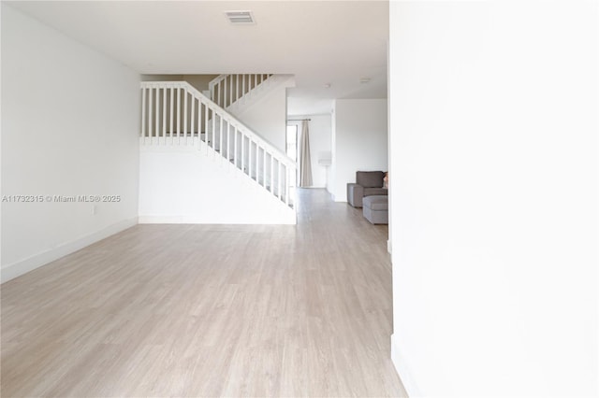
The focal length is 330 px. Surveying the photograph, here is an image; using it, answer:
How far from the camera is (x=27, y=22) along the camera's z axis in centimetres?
321

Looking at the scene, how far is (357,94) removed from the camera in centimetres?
762

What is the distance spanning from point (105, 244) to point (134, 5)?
278 centimetres

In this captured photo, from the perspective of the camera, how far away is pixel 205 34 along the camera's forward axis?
383cm

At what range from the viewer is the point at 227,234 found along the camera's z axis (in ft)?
15.9

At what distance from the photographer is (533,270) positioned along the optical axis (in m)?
0.63

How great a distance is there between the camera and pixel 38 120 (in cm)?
334

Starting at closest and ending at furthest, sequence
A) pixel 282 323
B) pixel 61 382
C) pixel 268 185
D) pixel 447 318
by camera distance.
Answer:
pixel 447 318, pixel 61 382, pixel 282 323, pixel 268 185

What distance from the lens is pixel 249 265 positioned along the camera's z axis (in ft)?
10.8

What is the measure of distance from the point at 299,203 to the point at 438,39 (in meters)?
7.58

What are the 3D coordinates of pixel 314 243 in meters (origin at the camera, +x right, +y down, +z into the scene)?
(0.19, 0.57, 4.28)

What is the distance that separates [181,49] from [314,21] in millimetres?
1857

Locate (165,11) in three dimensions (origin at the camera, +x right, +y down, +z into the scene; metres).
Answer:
(-1.31, -1.83, 3.25)

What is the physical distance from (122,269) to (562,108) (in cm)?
345

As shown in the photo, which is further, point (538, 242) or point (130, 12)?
point (130, 12)

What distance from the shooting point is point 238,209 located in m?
5.72

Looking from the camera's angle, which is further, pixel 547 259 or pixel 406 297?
pixel 406 297

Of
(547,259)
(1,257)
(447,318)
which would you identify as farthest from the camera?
(1,257)

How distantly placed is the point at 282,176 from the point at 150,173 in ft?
7.37

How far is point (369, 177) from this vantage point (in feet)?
25.2

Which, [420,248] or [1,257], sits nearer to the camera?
[420,248]

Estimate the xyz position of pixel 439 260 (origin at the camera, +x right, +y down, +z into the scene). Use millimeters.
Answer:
(448, 196, 1067)

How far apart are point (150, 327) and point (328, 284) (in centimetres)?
136
